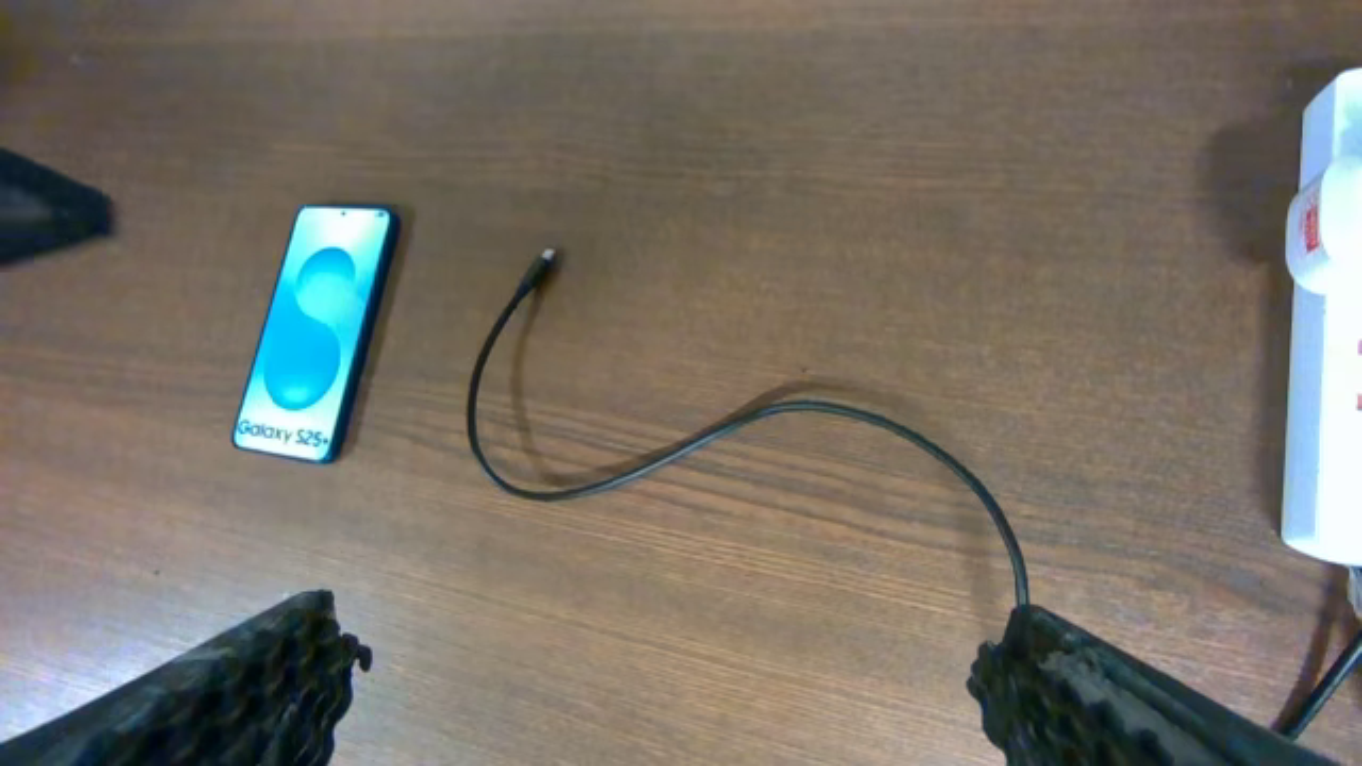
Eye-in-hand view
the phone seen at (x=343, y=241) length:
0.158 metres.
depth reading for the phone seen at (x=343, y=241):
0.427 metres.
